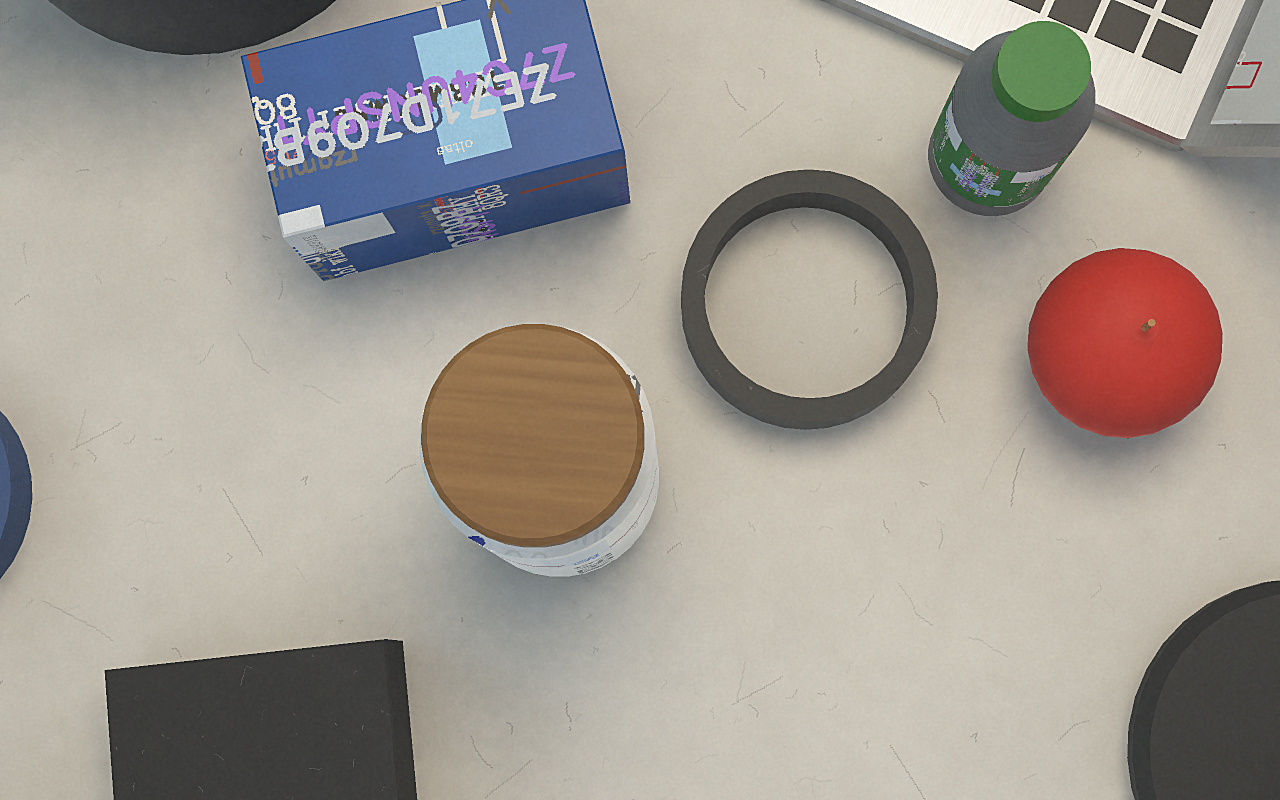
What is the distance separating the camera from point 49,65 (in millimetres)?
754

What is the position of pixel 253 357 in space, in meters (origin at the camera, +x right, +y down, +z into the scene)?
(-0.145, -0.016, 0.736)

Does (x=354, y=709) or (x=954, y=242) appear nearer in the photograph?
(x=354, y=709)

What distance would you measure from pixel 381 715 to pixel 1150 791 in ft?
0.89

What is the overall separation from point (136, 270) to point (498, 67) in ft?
0.56

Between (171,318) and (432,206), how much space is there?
0.13 meters

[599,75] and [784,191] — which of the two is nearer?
[599,75]

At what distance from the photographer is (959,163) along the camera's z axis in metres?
0.69

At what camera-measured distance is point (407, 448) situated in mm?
730

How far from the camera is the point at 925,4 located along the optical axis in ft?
2.42

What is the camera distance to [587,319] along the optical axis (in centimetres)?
73.6

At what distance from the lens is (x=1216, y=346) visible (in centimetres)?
67.9

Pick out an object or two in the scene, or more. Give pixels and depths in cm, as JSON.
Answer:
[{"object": "bottle", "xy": [1012, 118], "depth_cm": 64.5}]

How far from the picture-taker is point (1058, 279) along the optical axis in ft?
2.27

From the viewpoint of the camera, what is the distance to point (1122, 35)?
733 mm

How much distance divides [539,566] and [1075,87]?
233 millimetres

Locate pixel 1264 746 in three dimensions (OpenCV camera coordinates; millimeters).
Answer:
(220, 122, 691)

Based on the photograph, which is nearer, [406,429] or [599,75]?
[599,75]
